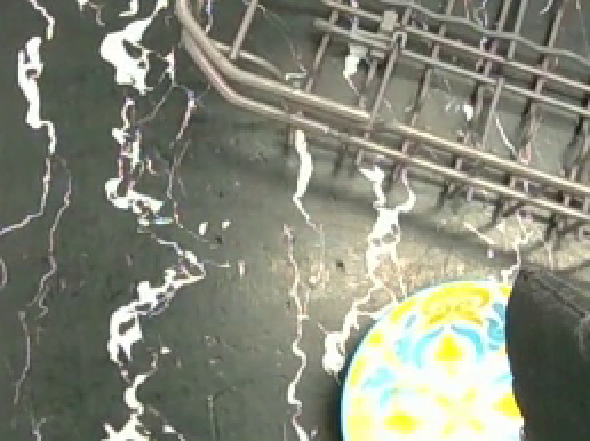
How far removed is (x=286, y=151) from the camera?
0.474m

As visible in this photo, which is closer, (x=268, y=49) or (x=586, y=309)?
(x=586, y=309)

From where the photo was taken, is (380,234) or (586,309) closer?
(586,309)

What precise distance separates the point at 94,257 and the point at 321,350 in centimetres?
12.5

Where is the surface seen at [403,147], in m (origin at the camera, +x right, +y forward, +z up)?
(0.056, 0.469, 0.038)

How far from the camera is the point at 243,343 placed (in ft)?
1.487

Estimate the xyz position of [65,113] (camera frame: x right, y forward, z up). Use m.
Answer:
(-0.123, 0.473, 0.058)

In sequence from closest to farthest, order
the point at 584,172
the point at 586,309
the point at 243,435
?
the point at 586,309
the point at 243,435
the point at 584,172

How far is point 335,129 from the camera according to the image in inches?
18.27

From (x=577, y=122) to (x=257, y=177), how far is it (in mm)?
173

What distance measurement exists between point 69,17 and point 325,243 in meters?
0.188

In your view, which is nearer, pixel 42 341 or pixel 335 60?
pixel 42 341

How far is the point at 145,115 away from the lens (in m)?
0.474

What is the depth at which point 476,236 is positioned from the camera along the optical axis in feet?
1.539

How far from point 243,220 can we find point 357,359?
0.105 meters

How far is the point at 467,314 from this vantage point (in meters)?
0.428

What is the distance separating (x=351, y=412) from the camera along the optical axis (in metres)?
0.397

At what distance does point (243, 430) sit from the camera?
17.53 inches

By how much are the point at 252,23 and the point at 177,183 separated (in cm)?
9.8

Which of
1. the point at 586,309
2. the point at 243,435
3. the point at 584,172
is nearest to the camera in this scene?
the point at 586,309

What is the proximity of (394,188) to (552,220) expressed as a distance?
0.083m

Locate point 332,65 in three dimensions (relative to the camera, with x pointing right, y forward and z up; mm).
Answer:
(20, 483, 84)

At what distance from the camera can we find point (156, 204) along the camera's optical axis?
46.6 centimetres
